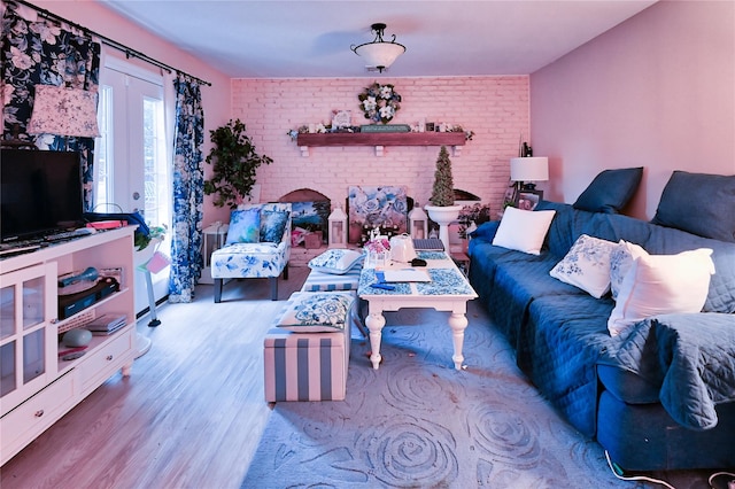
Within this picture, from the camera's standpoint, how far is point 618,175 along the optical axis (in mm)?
3475

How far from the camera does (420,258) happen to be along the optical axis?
3496mm

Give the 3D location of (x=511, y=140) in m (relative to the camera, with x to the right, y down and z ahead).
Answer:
(1.82, -1.31, 5.64)

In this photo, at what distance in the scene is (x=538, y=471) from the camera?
1795 millimetres

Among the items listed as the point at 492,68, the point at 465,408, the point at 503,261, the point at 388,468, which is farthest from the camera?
the point at 492,68

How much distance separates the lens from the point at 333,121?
559 centimetres

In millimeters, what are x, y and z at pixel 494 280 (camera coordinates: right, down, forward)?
(1011, 288, 3566)

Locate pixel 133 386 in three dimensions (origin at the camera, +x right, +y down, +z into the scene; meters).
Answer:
(-1.32, 0.80, 2.54)

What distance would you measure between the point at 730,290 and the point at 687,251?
0.82 ft

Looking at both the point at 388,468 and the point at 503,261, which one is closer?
the point at 388,468

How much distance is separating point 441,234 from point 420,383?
2886mm

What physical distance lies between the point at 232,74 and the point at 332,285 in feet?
11.3

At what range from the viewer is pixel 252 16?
3365 millimetres

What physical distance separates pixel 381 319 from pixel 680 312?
4.83 ft

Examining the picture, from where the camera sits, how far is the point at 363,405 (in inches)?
90.8

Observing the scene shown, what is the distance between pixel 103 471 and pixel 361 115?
185 inches

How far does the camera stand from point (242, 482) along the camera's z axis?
1.73m

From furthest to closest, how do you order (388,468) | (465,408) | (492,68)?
(492,68), (465,408), (388,468)

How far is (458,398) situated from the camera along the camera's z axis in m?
2.38

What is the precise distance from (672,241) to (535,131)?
10.3ft

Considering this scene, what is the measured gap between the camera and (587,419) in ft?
6.40

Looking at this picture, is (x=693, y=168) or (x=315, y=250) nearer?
(x=693, y=168)

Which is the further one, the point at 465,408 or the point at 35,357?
the point at 465,408
